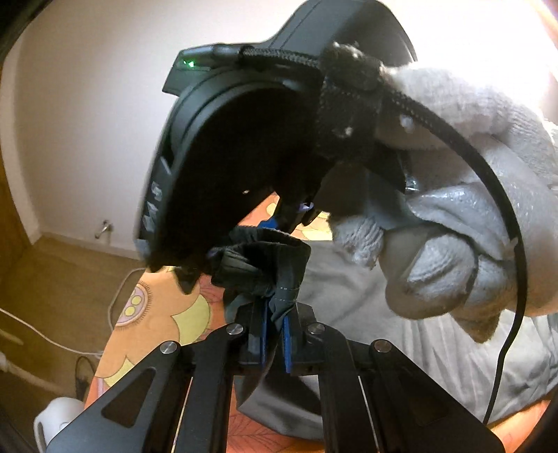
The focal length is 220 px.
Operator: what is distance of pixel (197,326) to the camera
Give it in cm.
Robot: 13.6 cm.
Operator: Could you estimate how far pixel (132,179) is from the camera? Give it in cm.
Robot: 45.2 cm.
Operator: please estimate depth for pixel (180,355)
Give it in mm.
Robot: 65 mm.
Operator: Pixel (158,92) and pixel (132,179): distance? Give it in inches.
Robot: 9.1 in.
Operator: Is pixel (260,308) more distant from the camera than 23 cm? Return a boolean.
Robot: False
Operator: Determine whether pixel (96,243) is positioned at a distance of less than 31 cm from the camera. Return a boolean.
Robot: False
